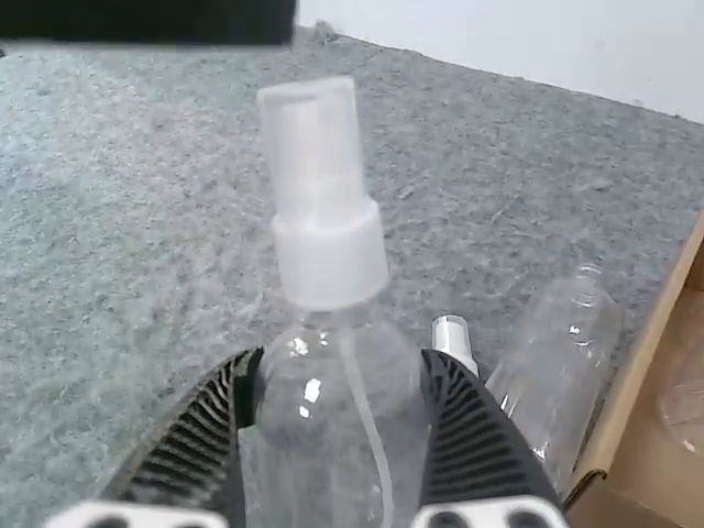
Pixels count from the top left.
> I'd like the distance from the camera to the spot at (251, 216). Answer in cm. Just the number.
29.7
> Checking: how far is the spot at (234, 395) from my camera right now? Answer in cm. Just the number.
10.6
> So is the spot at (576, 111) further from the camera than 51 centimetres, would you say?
no
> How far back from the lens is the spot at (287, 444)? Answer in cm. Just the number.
11.9
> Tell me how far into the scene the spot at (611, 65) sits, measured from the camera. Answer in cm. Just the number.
40.1
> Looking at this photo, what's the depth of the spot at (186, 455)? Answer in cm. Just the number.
8.7
